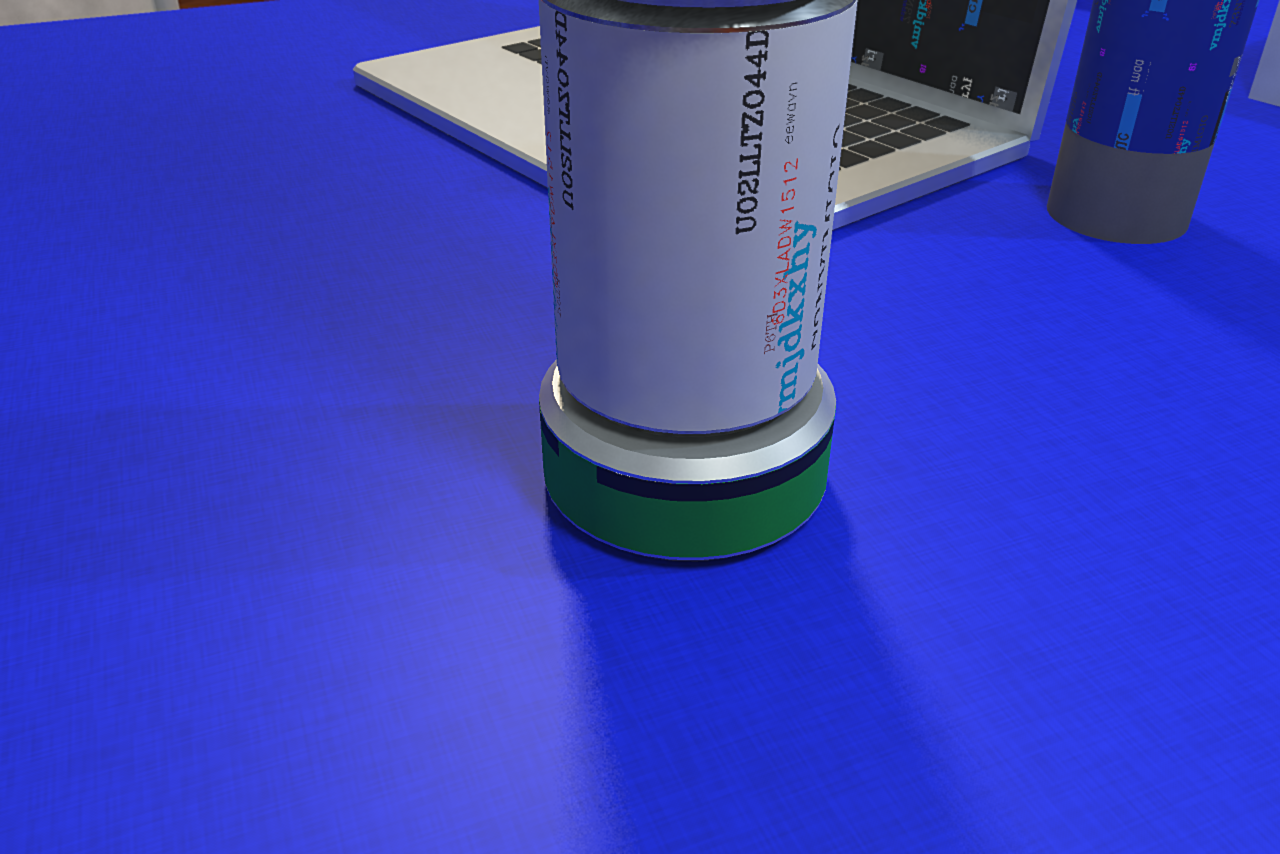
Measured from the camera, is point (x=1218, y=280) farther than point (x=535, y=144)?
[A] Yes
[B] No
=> B
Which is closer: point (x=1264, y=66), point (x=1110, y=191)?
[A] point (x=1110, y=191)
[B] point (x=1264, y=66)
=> A
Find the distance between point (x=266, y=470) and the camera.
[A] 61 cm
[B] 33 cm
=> B
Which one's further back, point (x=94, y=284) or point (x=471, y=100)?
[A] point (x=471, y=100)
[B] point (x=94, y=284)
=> A
